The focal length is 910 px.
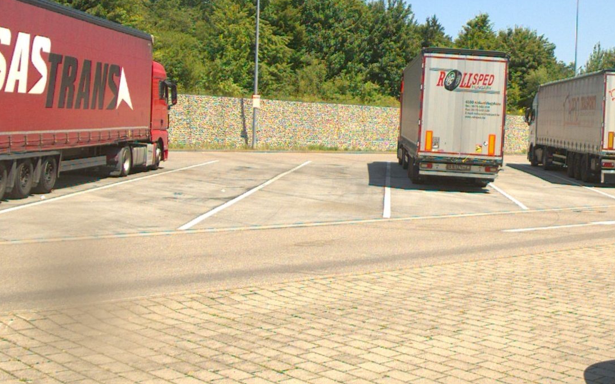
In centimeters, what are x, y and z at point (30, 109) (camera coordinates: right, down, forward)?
(-569, -164, 1943)

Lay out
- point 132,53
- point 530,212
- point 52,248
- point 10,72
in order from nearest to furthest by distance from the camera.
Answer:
point 52,248 → point 10,72 → point 530,212 → point 132,53

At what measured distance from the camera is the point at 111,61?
24.6 meters

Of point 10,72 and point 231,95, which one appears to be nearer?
point 10,72

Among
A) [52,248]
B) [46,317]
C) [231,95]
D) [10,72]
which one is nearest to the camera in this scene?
[46,317]

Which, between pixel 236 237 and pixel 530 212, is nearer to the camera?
pixel 236 237

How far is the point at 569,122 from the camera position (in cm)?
3674

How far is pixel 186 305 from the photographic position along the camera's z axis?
7.70 meters

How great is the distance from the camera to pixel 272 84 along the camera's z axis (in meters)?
52.6

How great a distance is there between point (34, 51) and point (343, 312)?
550 inches

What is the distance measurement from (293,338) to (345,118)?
47394 mm

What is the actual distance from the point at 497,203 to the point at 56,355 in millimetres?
18386

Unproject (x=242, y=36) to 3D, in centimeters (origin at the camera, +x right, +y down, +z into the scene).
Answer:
(-363, -831, 5110)

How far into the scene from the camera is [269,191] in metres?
24.0

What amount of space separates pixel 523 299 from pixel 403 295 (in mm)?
1094

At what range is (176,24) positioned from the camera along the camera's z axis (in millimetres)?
52534

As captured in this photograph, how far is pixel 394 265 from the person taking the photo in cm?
1105

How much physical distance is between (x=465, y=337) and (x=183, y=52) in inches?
1760

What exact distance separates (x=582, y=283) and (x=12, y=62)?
42.6 ft

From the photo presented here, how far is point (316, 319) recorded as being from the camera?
7.19 meters

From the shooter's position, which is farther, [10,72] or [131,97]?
[131,97]

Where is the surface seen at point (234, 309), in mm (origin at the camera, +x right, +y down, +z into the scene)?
(-592, 917, 7626)

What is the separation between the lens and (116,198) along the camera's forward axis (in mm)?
20662
